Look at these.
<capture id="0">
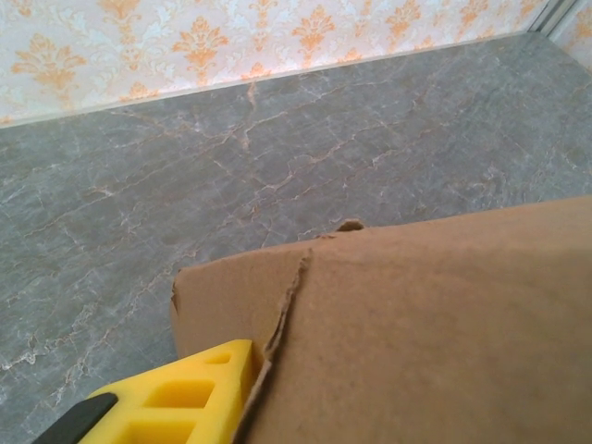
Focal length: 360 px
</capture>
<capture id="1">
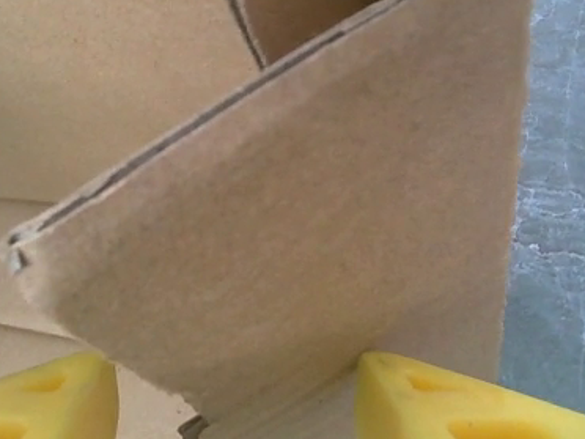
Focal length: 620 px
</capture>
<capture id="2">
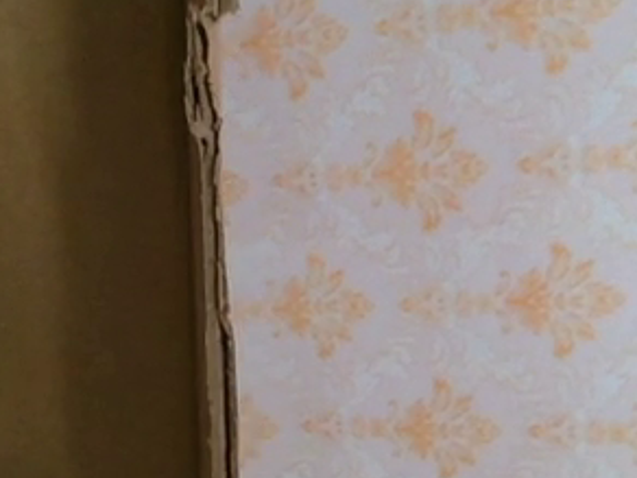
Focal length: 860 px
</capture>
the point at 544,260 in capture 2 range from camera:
17.2 inches
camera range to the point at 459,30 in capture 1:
2.8 inches
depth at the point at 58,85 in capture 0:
13.6 inches
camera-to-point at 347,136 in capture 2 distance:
17.4 inches
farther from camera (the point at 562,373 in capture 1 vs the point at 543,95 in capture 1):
the point at 543,95 in capture 1
